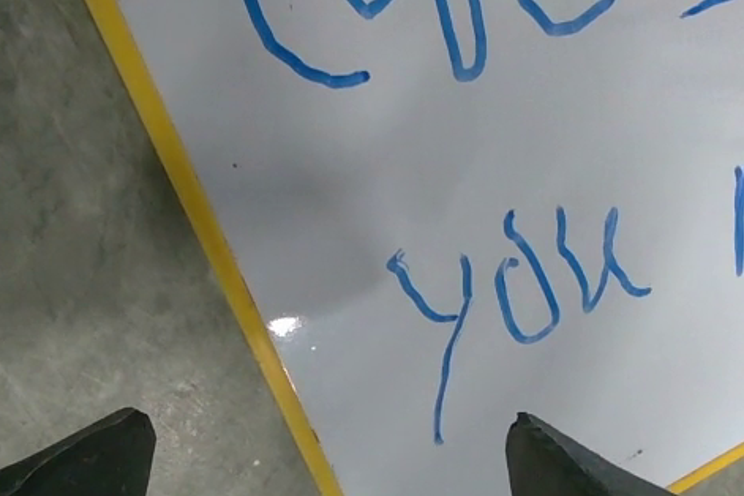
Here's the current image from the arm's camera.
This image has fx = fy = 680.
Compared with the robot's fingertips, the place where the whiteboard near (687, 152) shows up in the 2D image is higher.
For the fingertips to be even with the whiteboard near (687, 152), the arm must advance 4 inches.
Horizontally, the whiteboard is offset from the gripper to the right.
